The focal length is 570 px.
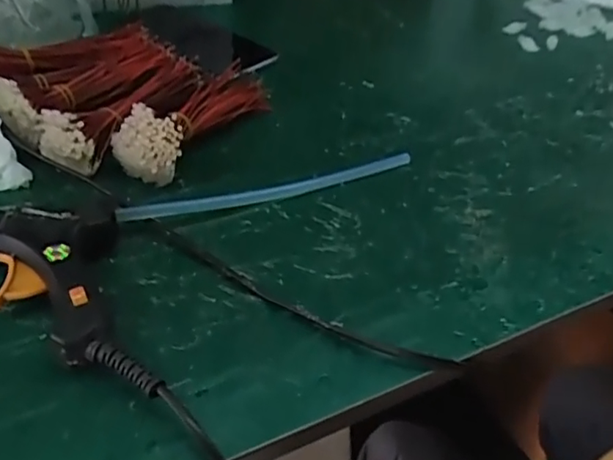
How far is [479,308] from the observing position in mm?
312

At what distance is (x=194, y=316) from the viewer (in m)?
0.291

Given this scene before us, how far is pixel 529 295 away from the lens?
0.323m

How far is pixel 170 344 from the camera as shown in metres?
0.276

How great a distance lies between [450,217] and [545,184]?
3.52 inches

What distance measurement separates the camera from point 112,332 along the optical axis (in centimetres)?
26.9

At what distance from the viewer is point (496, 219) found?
0.375 m

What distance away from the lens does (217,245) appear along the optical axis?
333 millimetres

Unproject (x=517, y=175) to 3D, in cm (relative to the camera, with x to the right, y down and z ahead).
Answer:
(15.3, -4.0, 41.3)

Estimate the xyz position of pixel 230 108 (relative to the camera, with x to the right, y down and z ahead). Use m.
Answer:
(-0.055, -0.089, 0.414)

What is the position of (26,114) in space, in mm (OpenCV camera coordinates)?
(-176, -73, 359)

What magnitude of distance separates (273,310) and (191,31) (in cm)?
37.2

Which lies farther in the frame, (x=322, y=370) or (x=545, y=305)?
(x=545, y=305)

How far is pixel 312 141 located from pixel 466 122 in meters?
0.133

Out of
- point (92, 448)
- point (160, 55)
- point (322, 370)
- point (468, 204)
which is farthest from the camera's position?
point (160, 55)

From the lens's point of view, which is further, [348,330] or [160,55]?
[160,55]

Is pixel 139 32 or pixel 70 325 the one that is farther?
pixel 139 32

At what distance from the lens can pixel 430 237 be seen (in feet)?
1.151

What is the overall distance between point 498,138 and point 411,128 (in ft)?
0.224

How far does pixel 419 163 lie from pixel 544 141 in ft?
0.375

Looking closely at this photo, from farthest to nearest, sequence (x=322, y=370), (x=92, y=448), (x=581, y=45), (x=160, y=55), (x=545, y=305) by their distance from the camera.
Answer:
1. (x=581, y=45)
2. (x=160, y=55)
3. (x=545, y=305)
4. (x=322, y=370)
5. (x=92, y=448)

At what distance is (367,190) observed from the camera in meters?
0.386

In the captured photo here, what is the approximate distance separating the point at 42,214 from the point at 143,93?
0.490 feet
